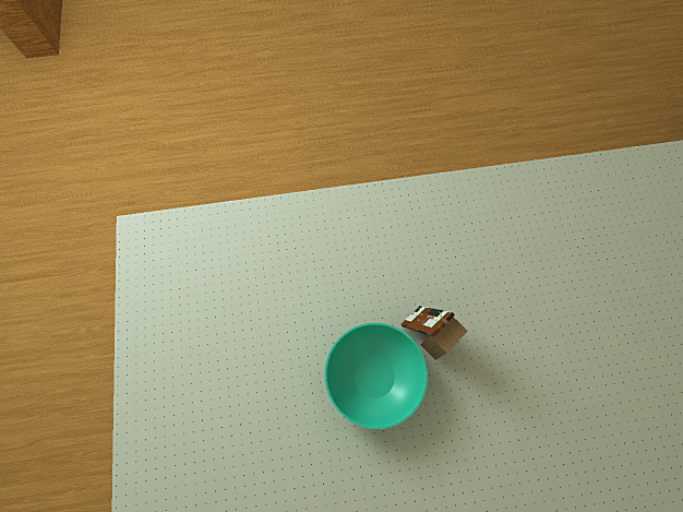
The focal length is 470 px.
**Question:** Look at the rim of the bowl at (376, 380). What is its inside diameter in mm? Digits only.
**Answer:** 159

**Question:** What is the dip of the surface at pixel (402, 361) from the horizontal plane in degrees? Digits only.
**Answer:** 30

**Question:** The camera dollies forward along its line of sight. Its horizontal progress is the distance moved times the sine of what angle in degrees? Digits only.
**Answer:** 19

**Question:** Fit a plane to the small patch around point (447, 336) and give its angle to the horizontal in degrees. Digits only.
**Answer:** 0

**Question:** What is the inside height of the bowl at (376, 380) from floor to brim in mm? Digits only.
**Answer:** 53

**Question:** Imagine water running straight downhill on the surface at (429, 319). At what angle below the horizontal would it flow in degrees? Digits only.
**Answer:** 66

